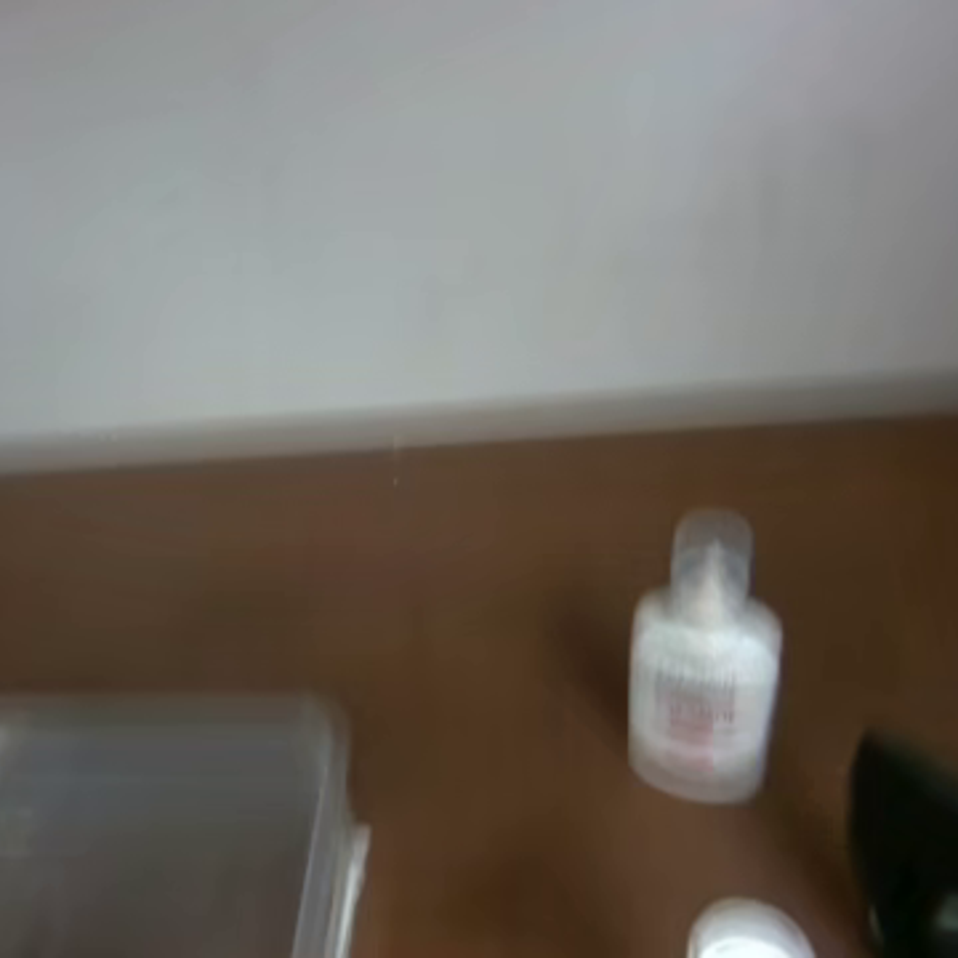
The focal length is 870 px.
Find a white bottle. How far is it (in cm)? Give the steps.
Pixel: (706, 634)
Endpoints: (635, 651), (778, 661)
Apparent span = √((778 − 635)² + (661 − 651)²) = 143 px
Actual span ≈ 5.9 cm
Distance from the camera = focal length × actual span / apparent span = 870 × 5.9 / 143 = 35.9 cm
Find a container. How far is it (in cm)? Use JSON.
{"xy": [150, 810], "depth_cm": 44.2}
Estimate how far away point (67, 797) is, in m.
0.444
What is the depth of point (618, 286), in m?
0.618
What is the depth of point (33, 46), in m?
0.564
